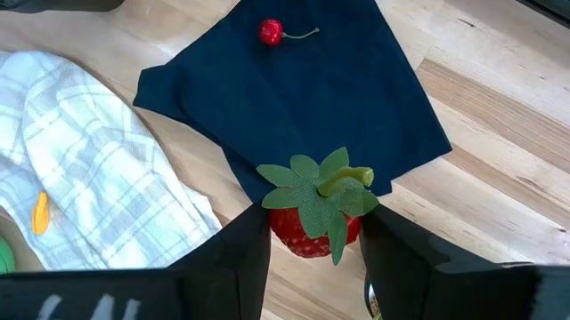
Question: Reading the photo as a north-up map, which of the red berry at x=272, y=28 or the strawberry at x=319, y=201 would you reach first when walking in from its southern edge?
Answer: The strawberry.

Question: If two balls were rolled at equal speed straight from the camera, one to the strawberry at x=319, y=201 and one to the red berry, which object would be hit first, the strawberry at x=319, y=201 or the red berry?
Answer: The strawberry.

